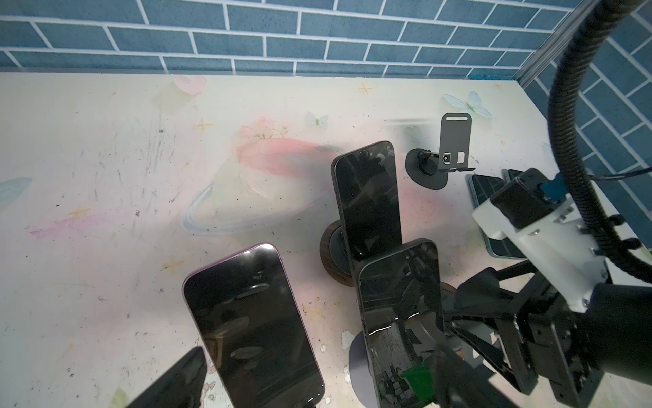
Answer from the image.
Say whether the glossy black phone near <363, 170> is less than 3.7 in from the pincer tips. No.
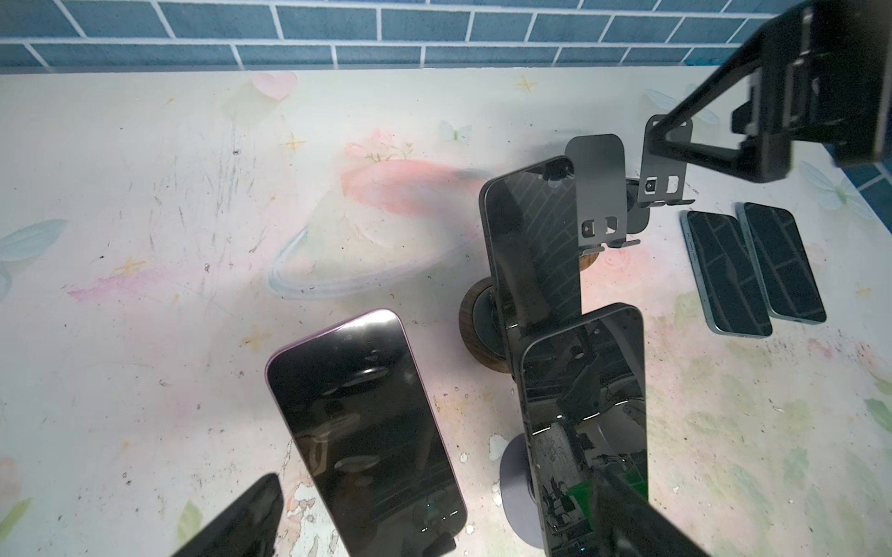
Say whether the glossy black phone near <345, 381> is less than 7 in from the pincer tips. Yes.
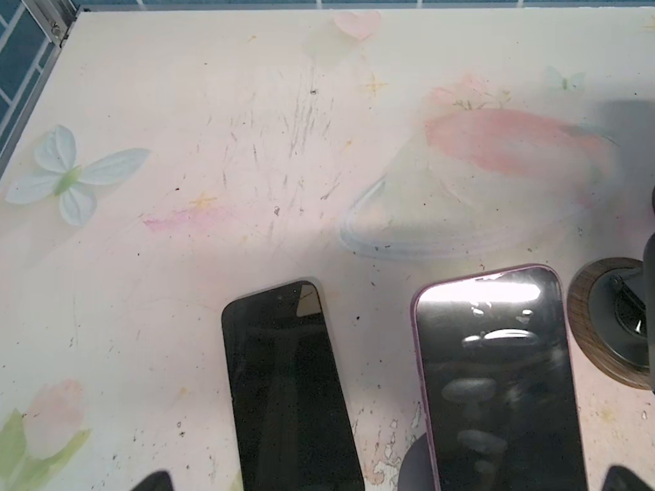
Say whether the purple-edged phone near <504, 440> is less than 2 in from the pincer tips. No.
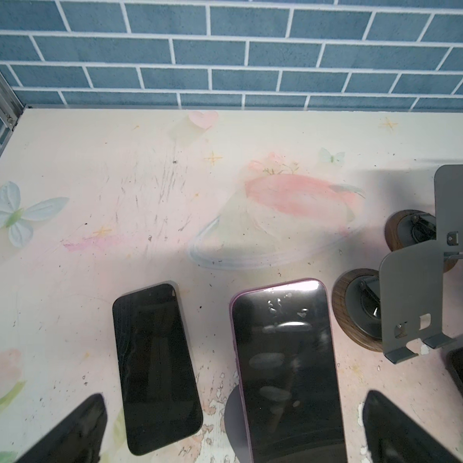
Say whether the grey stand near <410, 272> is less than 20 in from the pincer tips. Yes.
